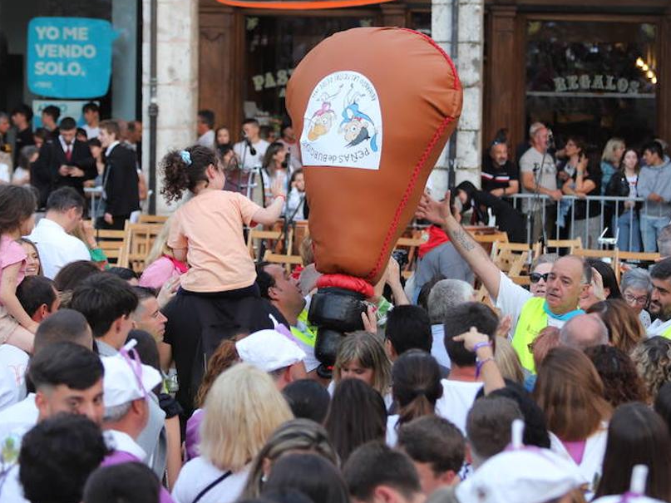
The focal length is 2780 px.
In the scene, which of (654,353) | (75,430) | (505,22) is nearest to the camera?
(75,430)

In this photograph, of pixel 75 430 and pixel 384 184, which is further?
pixel 384 184

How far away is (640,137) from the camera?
1342 inches

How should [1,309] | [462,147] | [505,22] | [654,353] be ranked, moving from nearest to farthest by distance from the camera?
[654,353] → [1,309] → [462,147] → [505,22]

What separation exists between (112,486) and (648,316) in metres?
9.11

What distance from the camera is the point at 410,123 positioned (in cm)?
1370

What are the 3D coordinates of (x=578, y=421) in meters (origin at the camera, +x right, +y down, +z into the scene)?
(0.85, 0.60, 9.74)

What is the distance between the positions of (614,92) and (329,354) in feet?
68.4

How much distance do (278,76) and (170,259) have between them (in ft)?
56.4

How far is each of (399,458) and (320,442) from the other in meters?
0.29

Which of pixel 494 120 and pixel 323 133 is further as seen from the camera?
pixel 494 120

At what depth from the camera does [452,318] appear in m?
11.0

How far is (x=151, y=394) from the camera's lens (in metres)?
10.6

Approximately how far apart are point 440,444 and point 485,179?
20542mm

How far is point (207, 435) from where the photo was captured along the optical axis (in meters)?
9.18

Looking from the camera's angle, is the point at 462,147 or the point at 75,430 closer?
the point at 75,430

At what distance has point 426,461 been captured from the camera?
8.55m

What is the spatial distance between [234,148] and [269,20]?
148 inches

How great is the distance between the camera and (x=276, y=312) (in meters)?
15.4

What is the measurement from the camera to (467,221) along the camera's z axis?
2686 centimetres

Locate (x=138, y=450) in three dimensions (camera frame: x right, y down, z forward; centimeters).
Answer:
(-64, 65, 908)

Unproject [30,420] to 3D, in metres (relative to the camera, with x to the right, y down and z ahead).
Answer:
(-1.03, 0.57, 9.36)

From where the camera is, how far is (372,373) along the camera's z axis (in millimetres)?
11507
